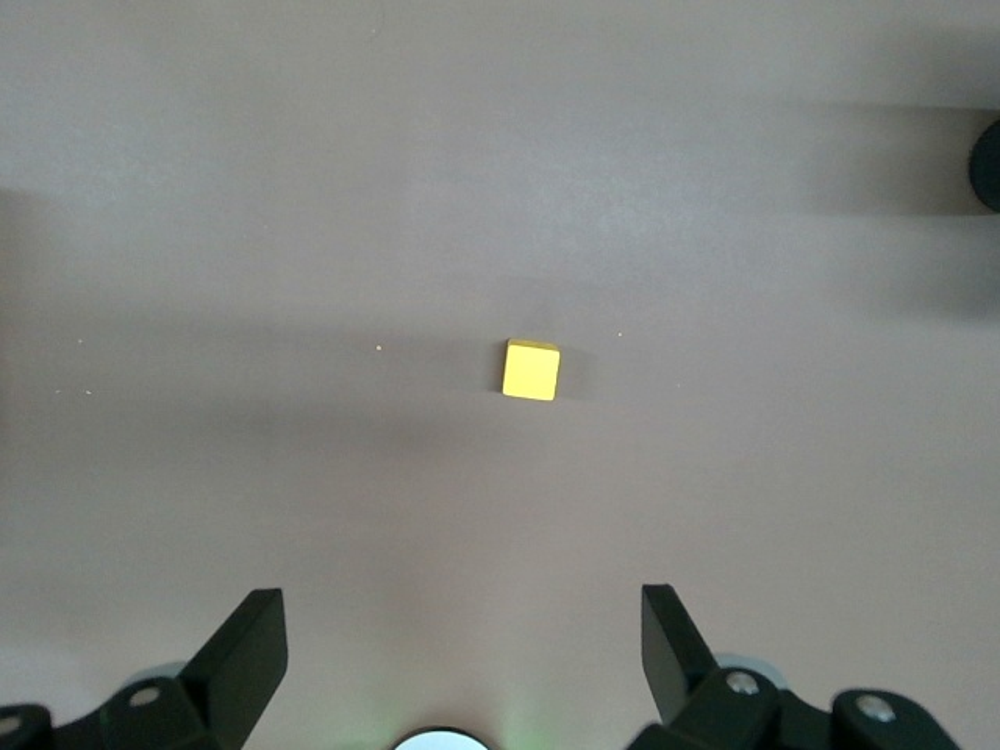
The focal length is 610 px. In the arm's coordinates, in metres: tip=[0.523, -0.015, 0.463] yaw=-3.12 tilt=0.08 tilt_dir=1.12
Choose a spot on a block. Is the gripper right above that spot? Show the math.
Block: at (530, 371)
Spot straight below the gripper: (504, 353)
Offset right in the picture ≈ 0.026 m
Offset up in the picture ≈ -0.010 m
Picture right, in the arm's axes = (cos(yaw), sin(yaw)) = (cos(-3.12), sin(-3.12)) = (-1.000, -0.022)
Picture up, in the arm's axes = (-sin(yaw), cos(yaw)) = (0.022, -1.000)
Move = offset right · picture right + offset up · picture up = 0.026 · (-1.000, -0.022) + (-0.010) · (0.022, -1.000) = (-0.026, 0.009) m
New position = tip + move = (0.523, -0.015) + (-0.026, 0.009) = (0.497, -0.006) m
Length of the move = √((-0.026)² + 0.009²) = 0.028 m
Lined up (within 0.02 m)? 0.028 ≥ 0.02, so no
